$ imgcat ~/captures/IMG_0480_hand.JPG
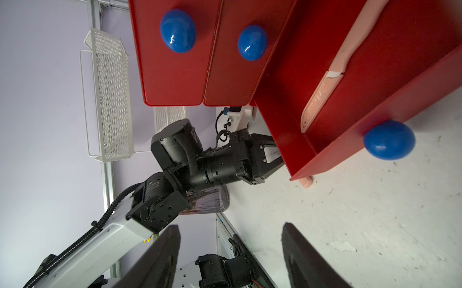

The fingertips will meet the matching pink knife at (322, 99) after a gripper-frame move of 0.12 meters right, 0.04 meters up and 0.15 meters forward.
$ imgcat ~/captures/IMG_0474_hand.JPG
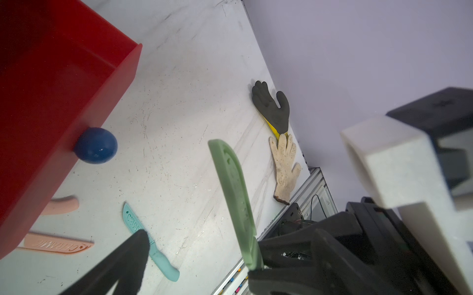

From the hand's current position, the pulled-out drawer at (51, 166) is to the left.
